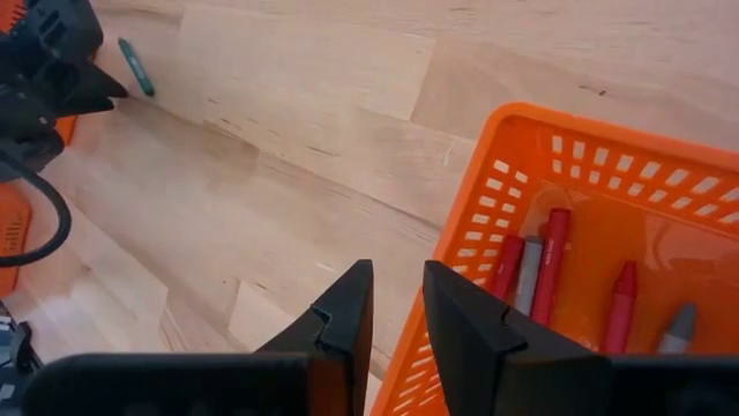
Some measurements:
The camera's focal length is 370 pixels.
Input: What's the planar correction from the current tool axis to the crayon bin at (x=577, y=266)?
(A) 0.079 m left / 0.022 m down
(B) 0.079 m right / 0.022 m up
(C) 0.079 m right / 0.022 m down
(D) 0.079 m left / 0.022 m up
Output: (C)
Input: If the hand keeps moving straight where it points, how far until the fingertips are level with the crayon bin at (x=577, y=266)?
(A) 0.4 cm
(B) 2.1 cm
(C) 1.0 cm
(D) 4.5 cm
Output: (D)
